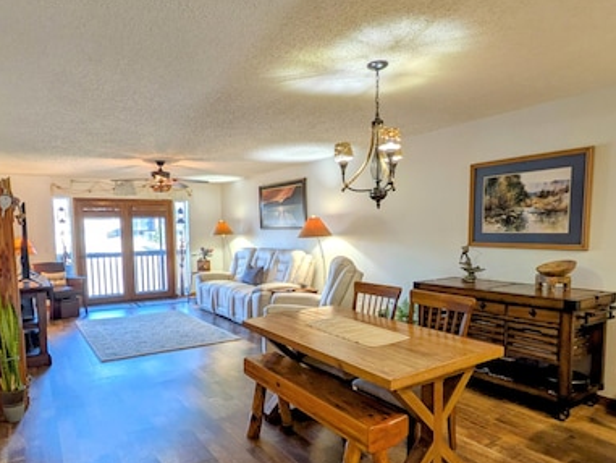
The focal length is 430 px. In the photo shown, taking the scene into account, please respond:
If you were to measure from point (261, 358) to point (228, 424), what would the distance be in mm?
517

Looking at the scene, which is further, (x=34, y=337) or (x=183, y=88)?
(x=34, y=337)

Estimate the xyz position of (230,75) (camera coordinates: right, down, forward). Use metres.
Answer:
(-0.49, -0.93, 2.62)

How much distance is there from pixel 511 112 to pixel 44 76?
3517 millimetres

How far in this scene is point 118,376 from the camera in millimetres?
3583

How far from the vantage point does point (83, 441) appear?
2.44 meters

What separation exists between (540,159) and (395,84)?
4.80 feet

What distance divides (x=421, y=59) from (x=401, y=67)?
0.13 metres

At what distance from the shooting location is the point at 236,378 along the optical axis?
363 centimetres

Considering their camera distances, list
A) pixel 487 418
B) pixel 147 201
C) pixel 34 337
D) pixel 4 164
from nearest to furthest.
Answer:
pixel 487 418
pixel 34 337
pixel 4 164
pixel 147 201

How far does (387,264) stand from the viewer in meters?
4.95

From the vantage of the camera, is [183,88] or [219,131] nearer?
[183,88]

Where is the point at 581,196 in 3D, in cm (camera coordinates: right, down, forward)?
(197, -23, 344)

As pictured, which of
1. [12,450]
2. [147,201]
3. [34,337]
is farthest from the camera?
[147,201]

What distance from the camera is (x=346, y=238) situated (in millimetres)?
5515

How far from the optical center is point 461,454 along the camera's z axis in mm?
2558

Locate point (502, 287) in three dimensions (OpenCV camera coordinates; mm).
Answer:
(1499, 462, 3565)

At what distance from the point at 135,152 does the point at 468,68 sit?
3.58 meters

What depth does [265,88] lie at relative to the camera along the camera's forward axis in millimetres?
2885

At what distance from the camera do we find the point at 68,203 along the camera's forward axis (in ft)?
22.4

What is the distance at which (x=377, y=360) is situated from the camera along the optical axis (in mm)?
2017

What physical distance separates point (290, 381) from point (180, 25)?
1.89 meters
